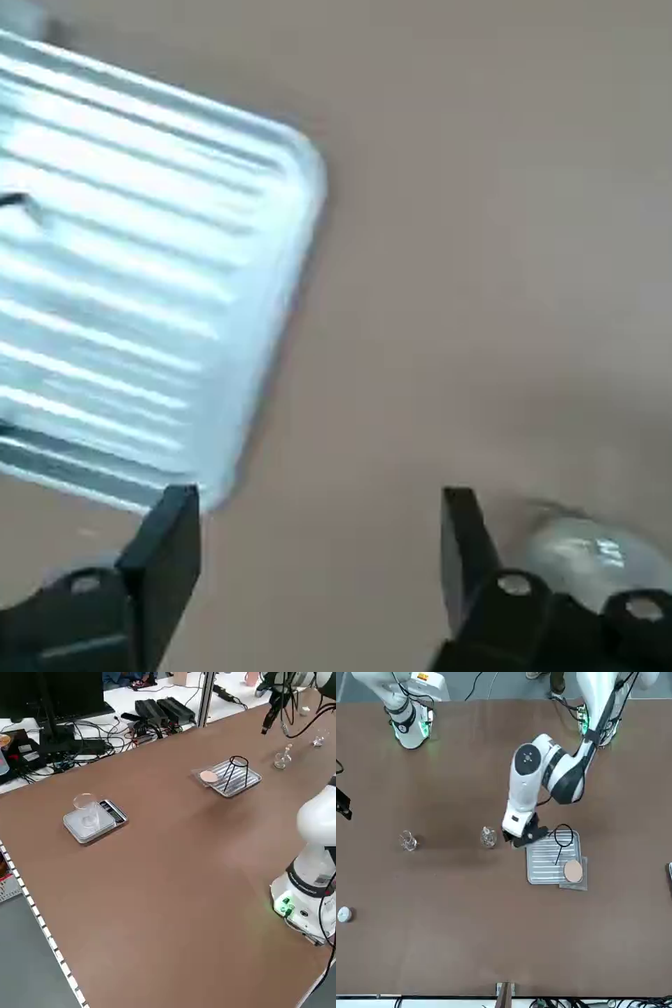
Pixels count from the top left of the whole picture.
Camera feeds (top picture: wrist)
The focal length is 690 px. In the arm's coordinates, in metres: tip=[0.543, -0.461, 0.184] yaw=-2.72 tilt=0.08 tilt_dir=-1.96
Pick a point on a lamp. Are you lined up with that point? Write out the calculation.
Lamp: pixel (587, 549)
Going straight down, the gripper lands at: (325, 368)
Offset right in the image ≈ 0.129 m
Offset up in the image ≈ -0.091 m
Image right, in the arm's axes = (cos(yaw), sin(yaw)) = (cos(-2.72), sin(-2.72)) = (-0.912, -0.409)
Image up, in the arm's axes = (-sin(yaw), cos(yaw)) = (0.409, -0.912)
Move = offset right × image right + offset up × image up = 0.129 × (-0.912, -0.409) + (-0.091) × (0.409, -0.912) = (-0.155, 0.030) m
Target = tip + move = (0.543, -0.461) + (-0.155, 0.030) = (0.388, -0.431) m
Distance to move = √((-0.155)² + 0.030²) = 0.158 m
Lined up (within 0.02 m)? 0.158 ≥ 0.02, so no
